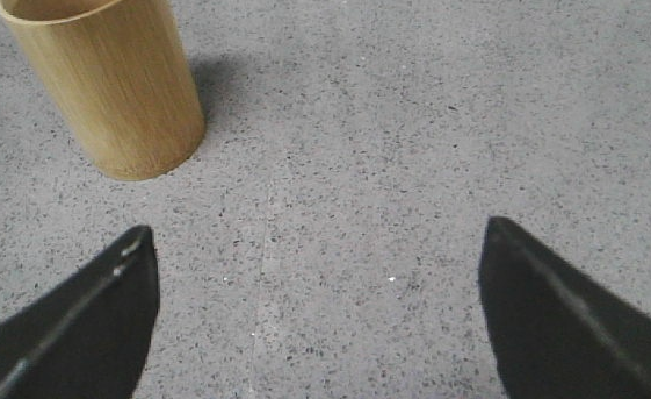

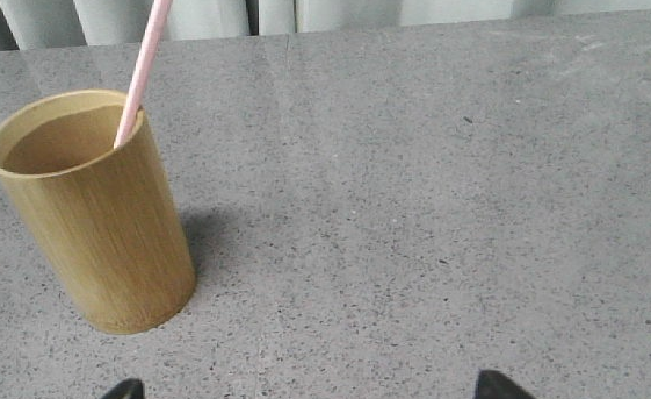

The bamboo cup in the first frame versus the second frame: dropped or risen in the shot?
risen
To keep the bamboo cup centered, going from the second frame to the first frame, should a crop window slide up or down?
up
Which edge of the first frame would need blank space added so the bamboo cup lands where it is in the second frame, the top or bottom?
top
